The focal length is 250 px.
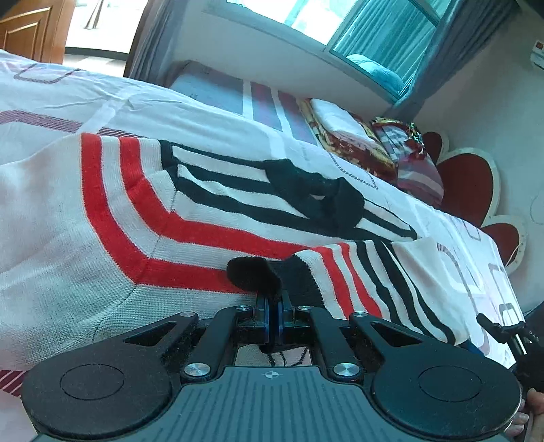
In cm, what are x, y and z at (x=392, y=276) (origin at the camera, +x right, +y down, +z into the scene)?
(12.8, 4.3, 25.2)

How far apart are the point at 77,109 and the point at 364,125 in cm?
170.8

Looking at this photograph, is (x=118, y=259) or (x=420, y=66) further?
(x=420, y=66)

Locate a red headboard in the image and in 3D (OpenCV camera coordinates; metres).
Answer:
[469, 183], at (1.445, -0.389, 1.446)

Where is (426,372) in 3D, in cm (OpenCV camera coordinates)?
(4.3, 3.9, 5.5)

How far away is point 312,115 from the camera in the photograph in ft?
4.560

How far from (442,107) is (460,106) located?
0.190m

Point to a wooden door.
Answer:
[30, 30]

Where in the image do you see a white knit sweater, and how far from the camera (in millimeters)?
[135,211], 155 millimeters

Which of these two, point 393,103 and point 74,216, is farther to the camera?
point 393,103

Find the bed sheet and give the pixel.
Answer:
(169, 101)

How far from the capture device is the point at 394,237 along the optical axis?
329 mm

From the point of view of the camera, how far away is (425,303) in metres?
0.252

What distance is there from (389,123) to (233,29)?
1.269 meters

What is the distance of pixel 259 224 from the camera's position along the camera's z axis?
21.7 cm

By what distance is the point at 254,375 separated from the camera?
0.063 m

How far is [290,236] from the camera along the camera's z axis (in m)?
0.227

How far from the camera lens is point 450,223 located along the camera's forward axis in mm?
578

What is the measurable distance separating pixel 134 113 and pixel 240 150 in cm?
12.8

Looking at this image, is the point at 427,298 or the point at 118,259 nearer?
the point at 118,259

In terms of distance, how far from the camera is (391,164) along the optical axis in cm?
133.0
